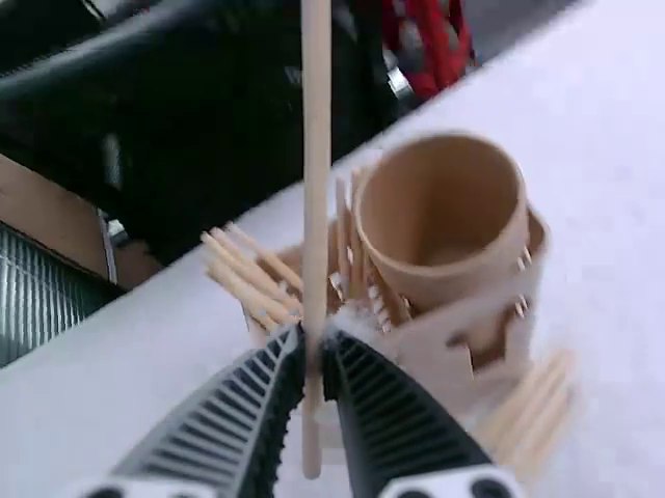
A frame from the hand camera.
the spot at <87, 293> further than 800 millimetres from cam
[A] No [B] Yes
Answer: B
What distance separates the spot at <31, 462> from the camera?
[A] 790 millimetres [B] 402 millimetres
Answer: B
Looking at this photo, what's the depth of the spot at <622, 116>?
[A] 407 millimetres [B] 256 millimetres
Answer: A
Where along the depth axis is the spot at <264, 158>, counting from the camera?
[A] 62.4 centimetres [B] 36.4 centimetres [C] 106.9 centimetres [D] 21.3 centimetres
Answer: A
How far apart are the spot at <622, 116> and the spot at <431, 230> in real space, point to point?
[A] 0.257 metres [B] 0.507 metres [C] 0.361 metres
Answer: A
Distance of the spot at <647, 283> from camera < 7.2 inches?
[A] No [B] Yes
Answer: A
